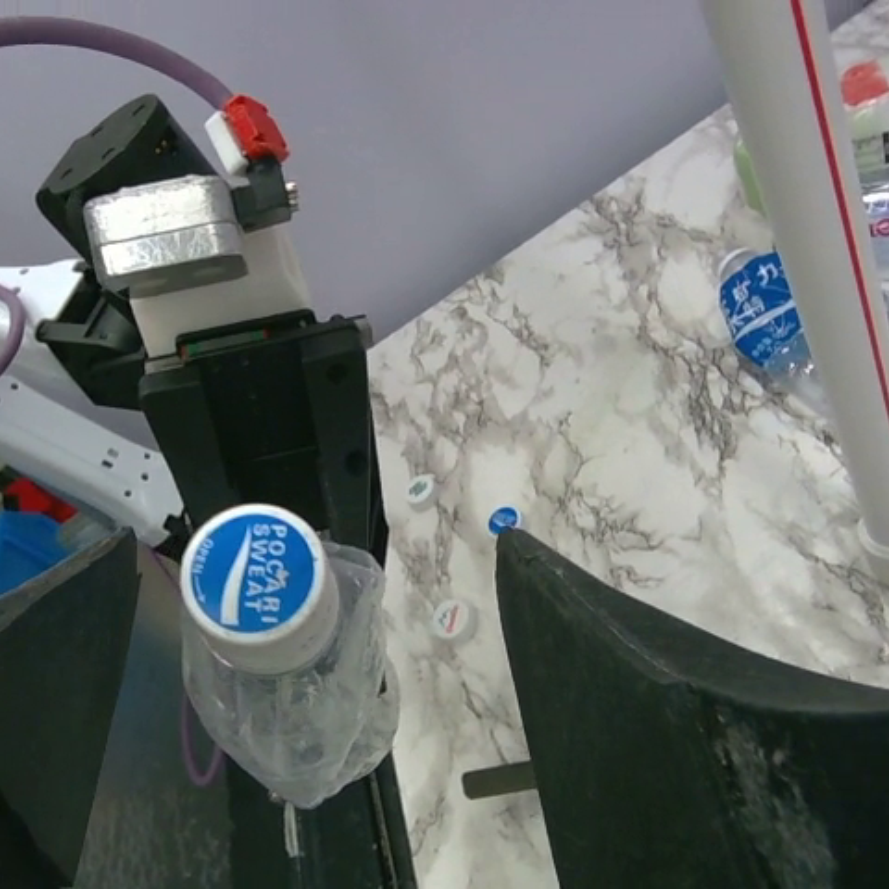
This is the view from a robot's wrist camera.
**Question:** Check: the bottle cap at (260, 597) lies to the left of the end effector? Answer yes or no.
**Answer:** yes

